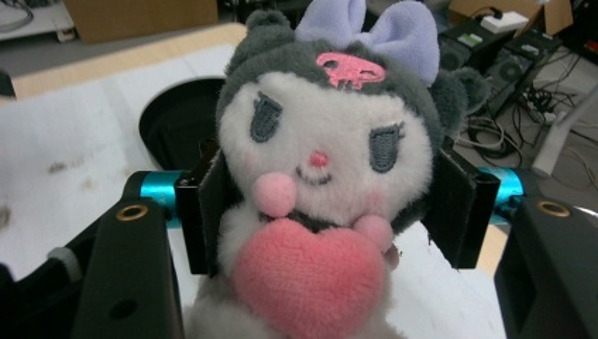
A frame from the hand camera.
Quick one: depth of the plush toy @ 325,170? Approximately 0.08 metres
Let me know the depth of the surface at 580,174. Approximately 1.29 metres
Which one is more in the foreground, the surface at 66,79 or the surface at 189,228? The surface at 189,228
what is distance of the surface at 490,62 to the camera Approximately 1.34 metres
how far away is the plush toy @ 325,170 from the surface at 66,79 Approximately 0.49 metres
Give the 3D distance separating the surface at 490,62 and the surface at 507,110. Approximately 0.33 metres
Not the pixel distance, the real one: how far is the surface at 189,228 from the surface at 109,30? Approximately 1.99 metres
